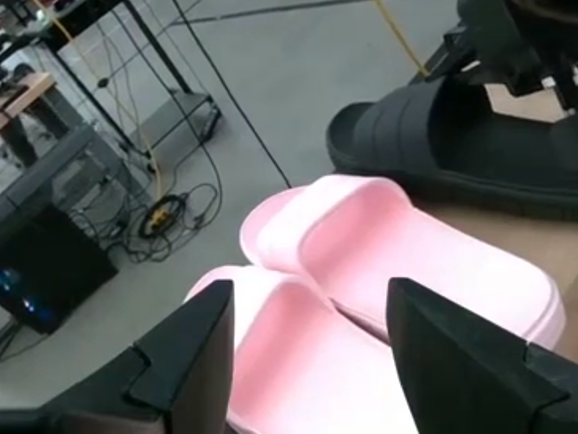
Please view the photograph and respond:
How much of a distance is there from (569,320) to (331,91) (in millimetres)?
2354

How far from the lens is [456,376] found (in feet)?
0.254

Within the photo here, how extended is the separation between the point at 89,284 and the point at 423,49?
77.73 inches

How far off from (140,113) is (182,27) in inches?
67.80

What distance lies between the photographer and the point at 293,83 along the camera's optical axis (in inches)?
115.43

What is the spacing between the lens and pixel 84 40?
8.495ft

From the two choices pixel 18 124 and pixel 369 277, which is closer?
pixel 369 277

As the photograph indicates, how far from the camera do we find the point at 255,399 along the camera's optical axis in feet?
0.987

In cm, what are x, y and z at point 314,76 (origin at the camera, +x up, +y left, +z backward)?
(79.0, -13.9, -288.2)

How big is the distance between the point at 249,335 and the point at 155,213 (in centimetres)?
234.8

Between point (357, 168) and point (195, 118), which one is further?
point (195, 118)

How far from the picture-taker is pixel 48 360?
2.197m

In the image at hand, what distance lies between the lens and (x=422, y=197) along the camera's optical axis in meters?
0.382

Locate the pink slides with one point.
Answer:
[384,281]

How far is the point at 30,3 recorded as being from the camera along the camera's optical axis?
234.7cm

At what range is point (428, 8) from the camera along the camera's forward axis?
9.159 ft

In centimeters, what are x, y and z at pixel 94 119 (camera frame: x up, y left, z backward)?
(54.7, 109.4, -280.1)

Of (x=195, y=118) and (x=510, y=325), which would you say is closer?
(x=510, y=325)
